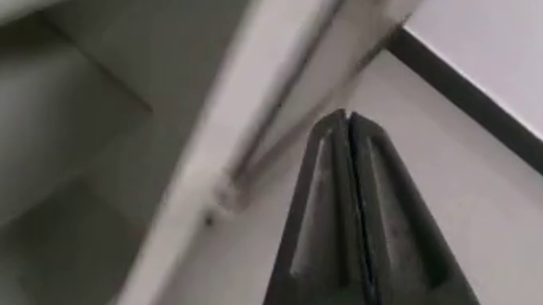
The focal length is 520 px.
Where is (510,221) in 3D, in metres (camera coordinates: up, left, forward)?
(-0.174, -0.604, 1.288)

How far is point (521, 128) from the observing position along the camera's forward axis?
1.380 meters

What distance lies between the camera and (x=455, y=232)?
3.919 ft

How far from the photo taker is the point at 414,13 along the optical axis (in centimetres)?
137.7

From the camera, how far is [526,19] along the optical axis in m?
1.234

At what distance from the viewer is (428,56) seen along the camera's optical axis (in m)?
1.413

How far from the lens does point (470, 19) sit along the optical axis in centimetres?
130.6

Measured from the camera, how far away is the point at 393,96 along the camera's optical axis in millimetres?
1368

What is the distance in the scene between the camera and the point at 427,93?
1.427 meters

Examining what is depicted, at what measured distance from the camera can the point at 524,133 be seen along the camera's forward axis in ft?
4.529

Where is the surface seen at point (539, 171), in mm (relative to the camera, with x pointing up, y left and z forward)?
(-54, -753, 1425)
